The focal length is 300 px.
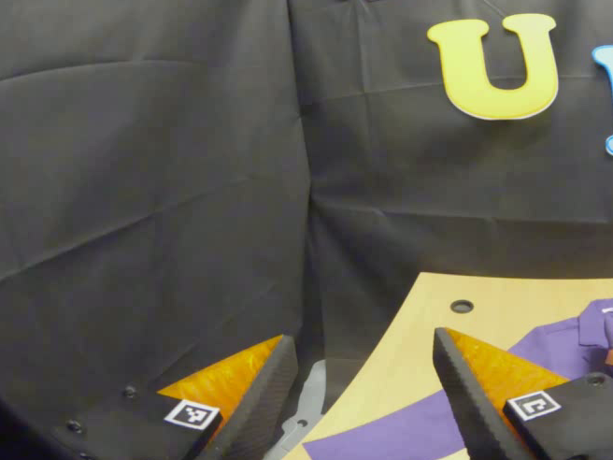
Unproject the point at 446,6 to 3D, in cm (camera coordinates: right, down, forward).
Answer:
(40.1, -78.4, 59.6)

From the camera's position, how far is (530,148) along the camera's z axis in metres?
0.592

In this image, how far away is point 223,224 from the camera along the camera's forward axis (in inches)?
32.84

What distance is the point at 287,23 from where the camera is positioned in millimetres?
940

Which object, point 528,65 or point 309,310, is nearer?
point 528,65

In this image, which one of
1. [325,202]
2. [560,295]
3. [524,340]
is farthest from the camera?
[325,202]

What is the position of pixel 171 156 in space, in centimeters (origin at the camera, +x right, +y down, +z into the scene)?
(-34.7, -19.7, 67.9)

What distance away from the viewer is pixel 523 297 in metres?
0.597

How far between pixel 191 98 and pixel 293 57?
20.67 inches

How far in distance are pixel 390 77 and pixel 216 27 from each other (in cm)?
59.5

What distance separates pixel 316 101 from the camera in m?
0.996

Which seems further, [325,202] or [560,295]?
[325,202]

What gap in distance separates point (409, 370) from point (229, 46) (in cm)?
109.8

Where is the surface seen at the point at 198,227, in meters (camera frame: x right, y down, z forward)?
(-0.290, -0.002, 0.767)

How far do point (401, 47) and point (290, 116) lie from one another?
1.603ft

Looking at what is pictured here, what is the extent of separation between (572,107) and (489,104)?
246mm

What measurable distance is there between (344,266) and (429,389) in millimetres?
754

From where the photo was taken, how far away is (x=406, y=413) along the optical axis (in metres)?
0.403

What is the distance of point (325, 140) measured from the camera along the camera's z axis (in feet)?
3.378

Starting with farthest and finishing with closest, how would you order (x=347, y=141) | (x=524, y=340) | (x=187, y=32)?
(x=347, y=141) → (x=187, y=32) → (x=524, y=340)

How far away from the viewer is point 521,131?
0.592 metres

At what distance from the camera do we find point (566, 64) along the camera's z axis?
0.436 m

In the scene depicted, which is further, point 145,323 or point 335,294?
point 335,294
